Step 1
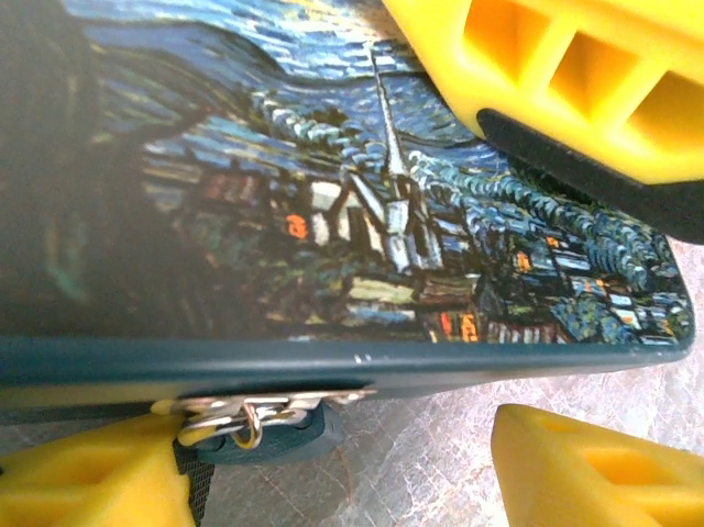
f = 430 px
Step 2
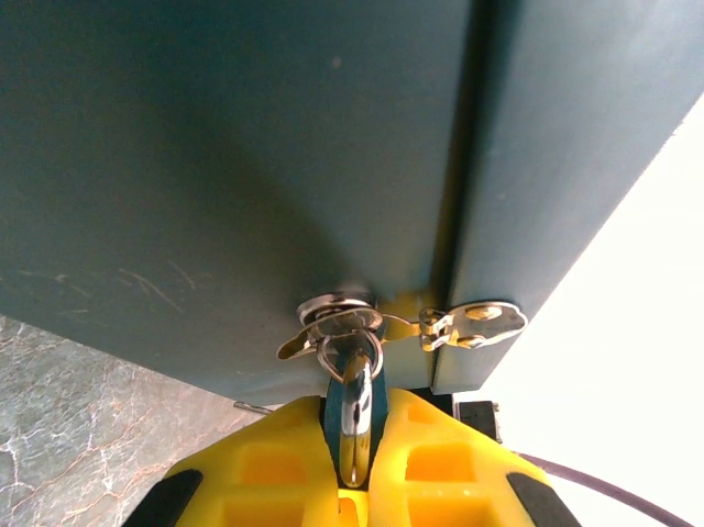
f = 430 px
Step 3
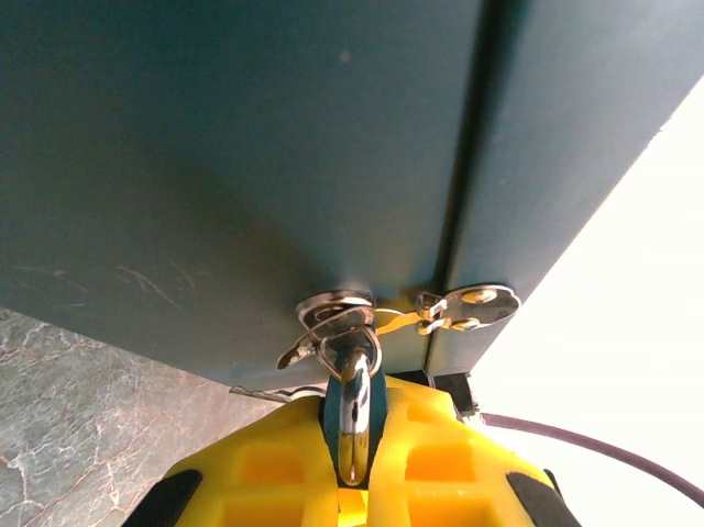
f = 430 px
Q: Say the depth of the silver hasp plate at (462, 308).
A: 78 mm
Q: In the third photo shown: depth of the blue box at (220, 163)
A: 49 mm
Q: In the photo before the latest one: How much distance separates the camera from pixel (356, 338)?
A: 75 mm
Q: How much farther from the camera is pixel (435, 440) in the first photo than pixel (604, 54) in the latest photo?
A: 96 mm
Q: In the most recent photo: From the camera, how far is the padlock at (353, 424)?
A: 66 mm
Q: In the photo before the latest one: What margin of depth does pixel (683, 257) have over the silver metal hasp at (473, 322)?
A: 519 mm
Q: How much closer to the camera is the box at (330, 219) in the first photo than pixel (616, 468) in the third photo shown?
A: 522 mm
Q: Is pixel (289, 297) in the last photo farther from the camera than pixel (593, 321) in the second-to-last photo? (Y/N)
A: N
